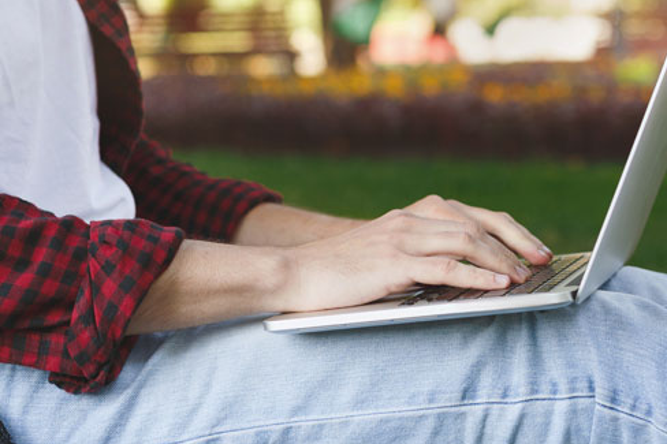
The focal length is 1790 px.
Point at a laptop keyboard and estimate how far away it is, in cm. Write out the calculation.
Position in the image: (528, 286)
Edge pixels: (398, 305), (585, 264)
Size in the image = √((585 - 398)² + (305 - 264)²) = 191 px
True size ≈ 13.3 cm
Distance = focal length × true size / size in the image = 1790 × 13.3 / 191 = 124.6 cm
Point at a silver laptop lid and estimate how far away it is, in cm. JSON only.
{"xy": [656, 140], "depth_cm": 121.6}
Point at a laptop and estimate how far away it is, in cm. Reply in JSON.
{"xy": [617, 219], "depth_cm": 117.4}
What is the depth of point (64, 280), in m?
1.147
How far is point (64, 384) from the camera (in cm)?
117.9
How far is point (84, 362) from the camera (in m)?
1.161
